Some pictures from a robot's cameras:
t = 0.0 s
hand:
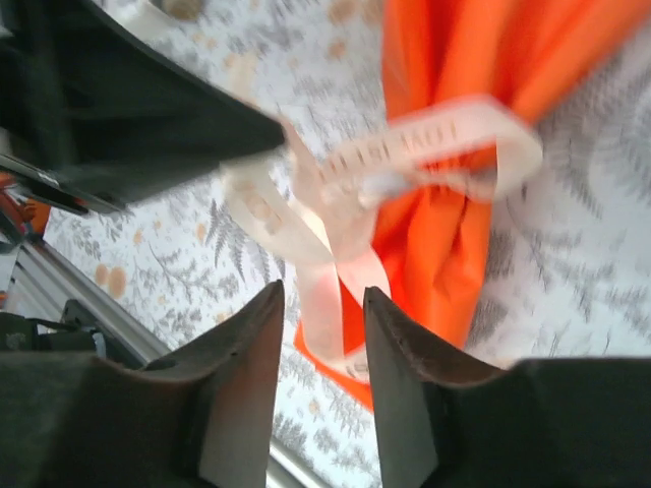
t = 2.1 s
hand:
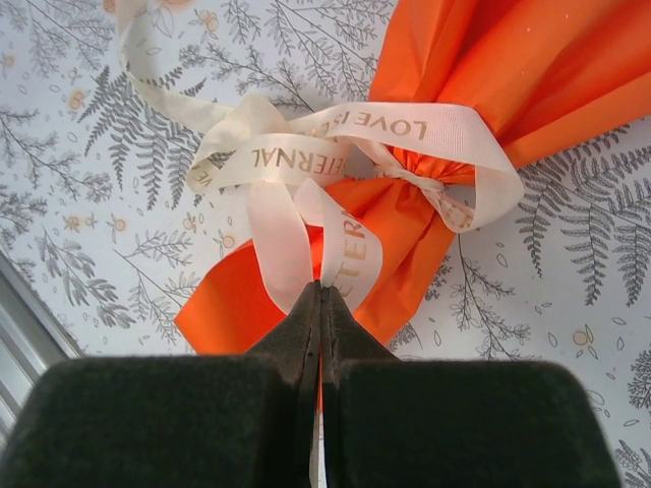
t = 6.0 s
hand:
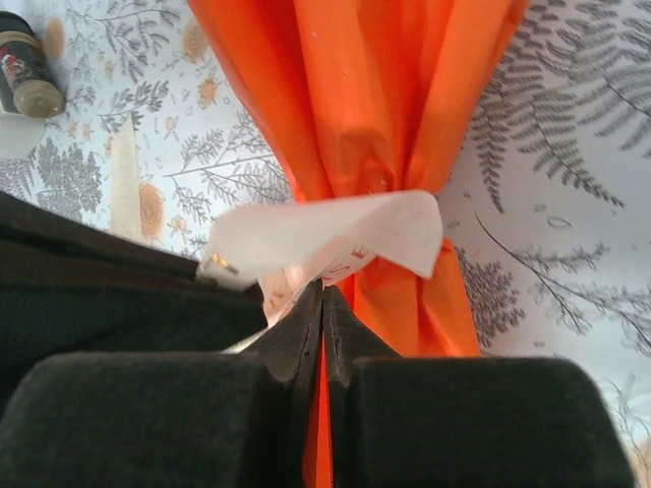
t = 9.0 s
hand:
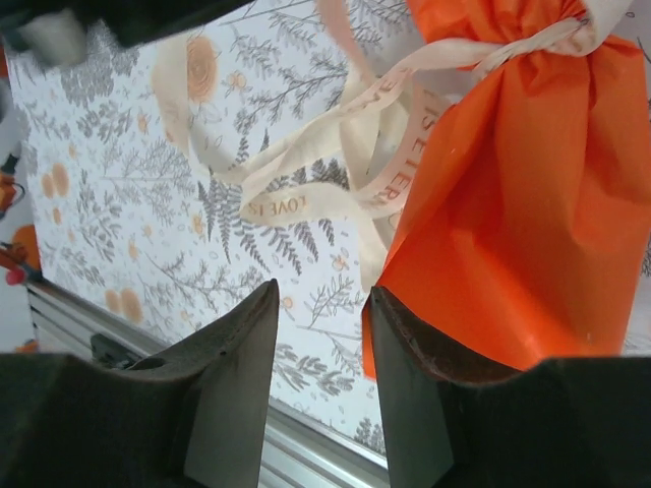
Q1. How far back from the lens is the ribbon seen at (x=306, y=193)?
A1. 264 mm

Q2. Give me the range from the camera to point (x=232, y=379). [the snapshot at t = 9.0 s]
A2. 79 mm

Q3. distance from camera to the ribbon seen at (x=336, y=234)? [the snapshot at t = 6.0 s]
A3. 112 mm

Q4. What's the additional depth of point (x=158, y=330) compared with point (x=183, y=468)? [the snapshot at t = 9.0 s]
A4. 351 mm

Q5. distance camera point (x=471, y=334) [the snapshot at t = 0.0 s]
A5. 267 mm

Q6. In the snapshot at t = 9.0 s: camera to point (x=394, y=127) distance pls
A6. 219 mm

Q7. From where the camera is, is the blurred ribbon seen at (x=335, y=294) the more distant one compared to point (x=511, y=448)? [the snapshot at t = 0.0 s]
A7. Yep

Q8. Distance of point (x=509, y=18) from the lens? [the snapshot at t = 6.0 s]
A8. 137 mm

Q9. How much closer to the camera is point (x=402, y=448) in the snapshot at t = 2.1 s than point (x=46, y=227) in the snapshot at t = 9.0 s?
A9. 495 mm

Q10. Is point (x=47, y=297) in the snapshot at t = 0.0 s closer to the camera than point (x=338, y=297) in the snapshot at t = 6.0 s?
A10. Nope

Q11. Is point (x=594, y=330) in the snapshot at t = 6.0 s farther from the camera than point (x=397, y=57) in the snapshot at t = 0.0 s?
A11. Nope

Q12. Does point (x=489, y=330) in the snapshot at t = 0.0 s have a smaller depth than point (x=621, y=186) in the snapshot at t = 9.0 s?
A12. Nope

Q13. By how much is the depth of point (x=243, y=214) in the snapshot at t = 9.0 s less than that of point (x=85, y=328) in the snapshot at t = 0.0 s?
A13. 214 mm

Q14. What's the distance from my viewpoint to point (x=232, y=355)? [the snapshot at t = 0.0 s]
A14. 82 mm

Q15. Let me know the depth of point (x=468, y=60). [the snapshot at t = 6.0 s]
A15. 128 mm

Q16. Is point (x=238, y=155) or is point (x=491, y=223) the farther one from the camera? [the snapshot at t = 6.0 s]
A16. Point (x=238, y=155)

